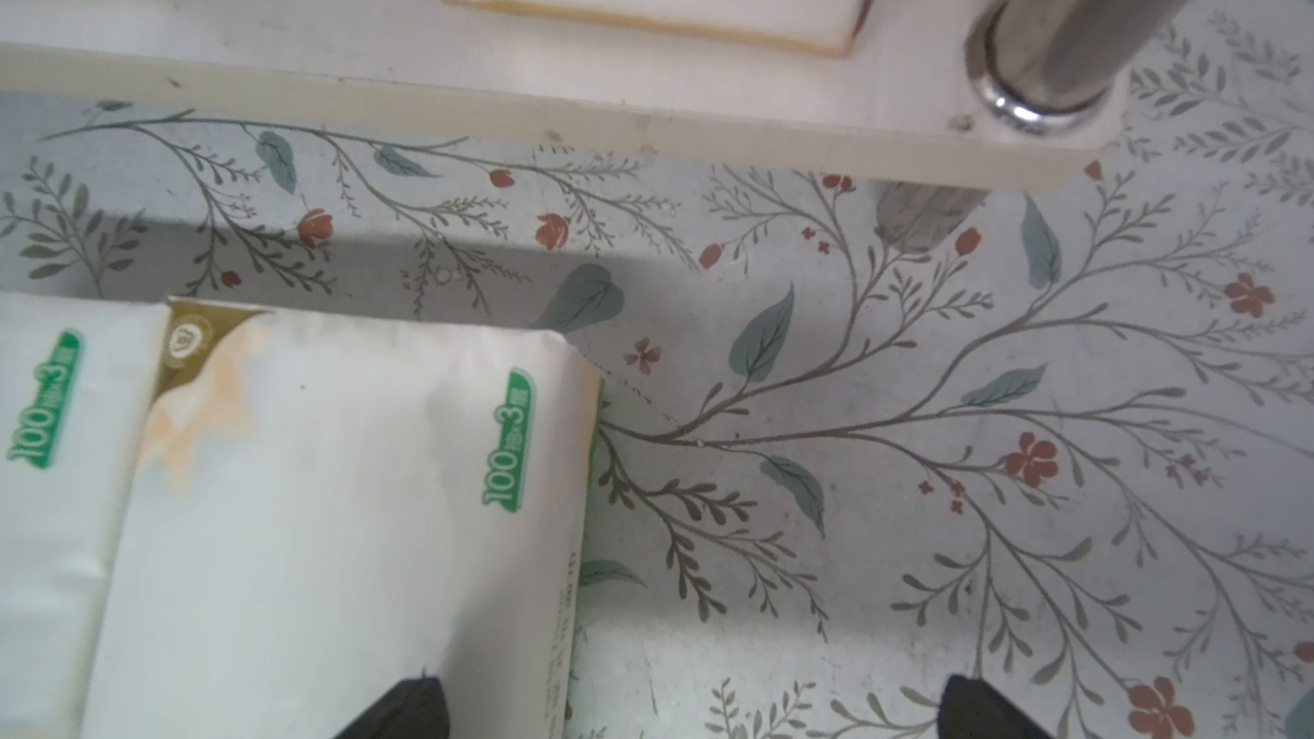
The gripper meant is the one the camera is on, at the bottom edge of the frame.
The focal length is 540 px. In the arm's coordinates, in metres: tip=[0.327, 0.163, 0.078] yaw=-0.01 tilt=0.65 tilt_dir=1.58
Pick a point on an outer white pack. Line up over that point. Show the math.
Outer white pack: at (57, 340)
Where the gripper would land: (696, 633)
Gap right in the image: about -0.141 m
Gap up in the image: about 0.066 m
Image right, in the arm's axes = (cos(yaw), sin(yaw)) = (cos(-0.01), sin(-0.01)) = (1.000, -0.010)
Image up, in the arm's axes = (-sin(yaw), cos(yaw)) = (0.010, 1.000)
Move = gap right * image right + gap up * image up = -0.141 * (1.000, -0.010) + 0.066 * (0.010, 1.000) = (-0.140, 0.067) m
Target = tip + move = (0.327, 0.163) + (-0.140, 0.067) = (0.187, 0.230) m
Distance to move = sqrt((-0.140)^2 + 0.067^2) = 0.155 m
Already lined up (within 0.02 m)? 0.155 >= 0.02, so no
